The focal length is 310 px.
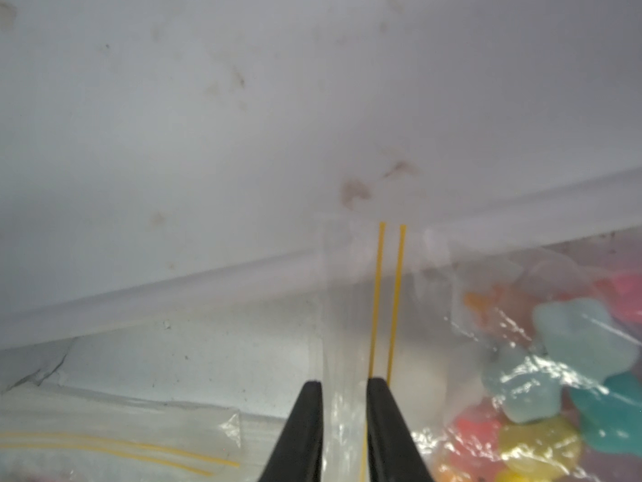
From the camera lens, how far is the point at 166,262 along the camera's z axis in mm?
133

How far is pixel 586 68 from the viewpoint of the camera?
0.079 metres

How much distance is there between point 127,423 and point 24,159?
123mm

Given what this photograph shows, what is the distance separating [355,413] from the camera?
0.126m

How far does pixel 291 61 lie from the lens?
0.101 meters

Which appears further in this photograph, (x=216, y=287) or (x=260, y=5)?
(x=216, y=287)

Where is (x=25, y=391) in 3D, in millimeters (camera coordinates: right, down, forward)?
(-157, 75, 179)

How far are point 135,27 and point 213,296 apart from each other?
9.9 cm

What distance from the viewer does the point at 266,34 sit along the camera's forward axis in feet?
0.331

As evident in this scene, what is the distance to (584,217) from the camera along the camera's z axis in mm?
89

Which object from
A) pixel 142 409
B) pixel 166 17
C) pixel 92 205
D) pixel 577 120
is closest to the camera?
pixel 577 120

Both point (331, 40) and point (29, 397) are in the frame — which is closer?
point (331, 40)

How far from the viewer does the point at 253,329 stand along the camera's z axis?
13.2 centimetres

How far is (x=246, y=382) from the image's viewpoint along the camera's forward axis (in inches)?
5.49

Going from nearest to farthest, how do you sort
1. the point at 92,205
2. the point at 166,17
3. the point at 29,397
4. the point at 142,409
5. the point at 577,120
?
the point at 577,120
the point at 166,17
the point at 92,205
the point at 142,409
the point at 29,397

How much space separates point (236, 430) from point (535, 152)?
0.158m

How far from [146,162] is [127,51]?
3.8 cm

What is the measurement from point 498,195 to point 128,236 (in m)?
0.144

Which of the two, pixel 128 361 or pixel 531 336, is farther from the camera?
pixel 128 361

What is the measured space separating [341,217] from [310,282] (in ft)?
0.091

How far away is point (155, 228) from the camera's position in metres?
0.130

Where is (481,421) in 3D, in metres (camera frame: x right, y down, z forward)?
(0.054, 0.056, 0.101)

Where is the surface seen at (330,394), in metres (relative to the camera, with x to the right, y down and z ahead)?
(0.004, 0.058, 0.127)
